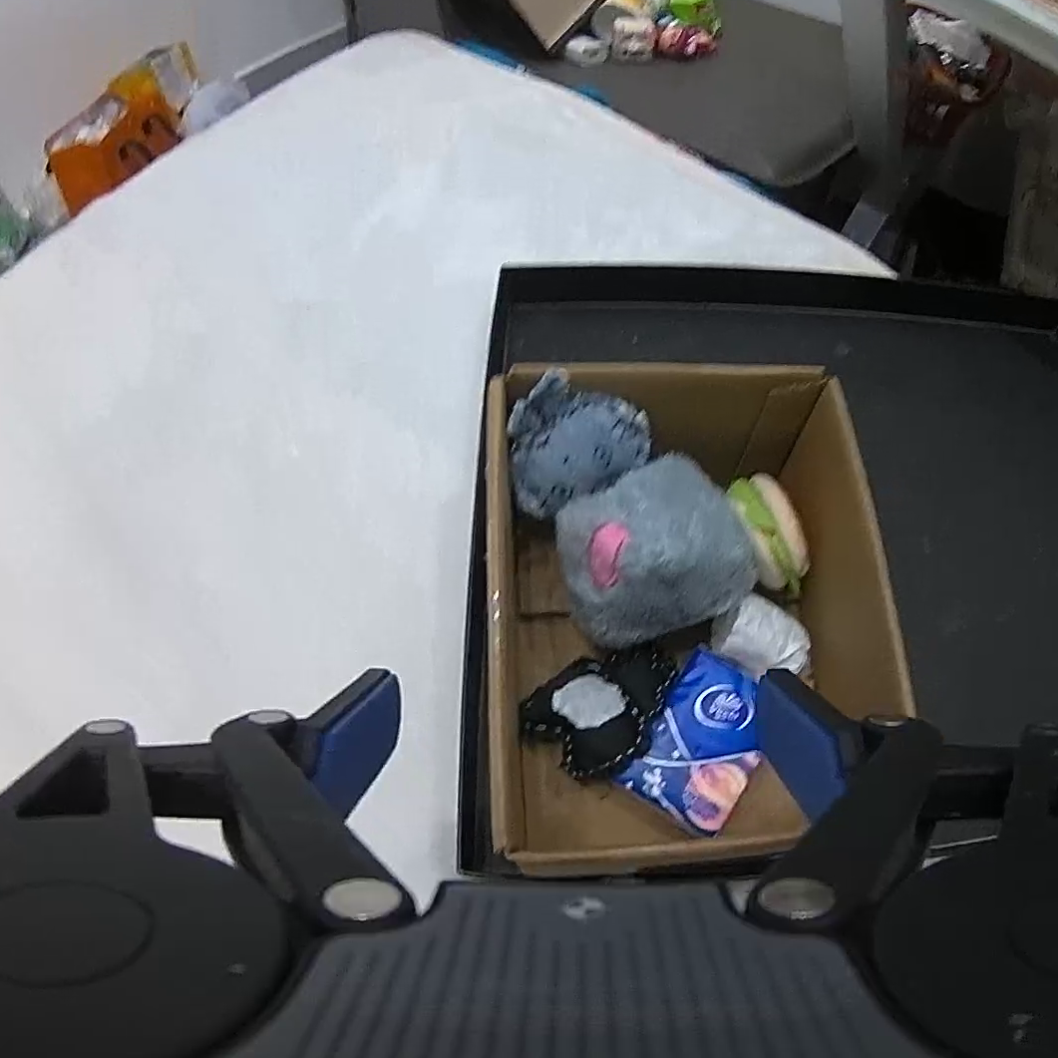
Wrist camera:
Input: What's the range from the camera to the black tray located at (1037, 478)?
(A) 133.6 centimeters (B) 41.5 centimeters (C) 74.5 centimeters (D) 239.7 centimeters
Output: B
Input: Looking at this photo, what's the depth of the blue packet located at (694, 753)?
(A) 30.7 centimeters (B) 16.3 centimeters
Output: A
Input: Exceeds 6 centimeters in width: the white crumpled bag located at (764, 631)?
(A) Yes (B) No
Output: B
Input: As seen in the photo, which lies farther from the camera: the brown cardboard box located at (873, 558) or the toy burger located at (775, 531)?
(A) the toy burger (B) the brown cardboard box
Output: A
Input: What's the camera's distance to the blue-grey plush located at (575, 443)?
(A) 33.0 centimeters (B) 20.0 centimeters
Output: A
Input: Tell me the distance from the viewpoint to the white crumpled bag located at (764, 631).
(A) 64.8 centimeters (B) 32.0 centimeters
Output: B
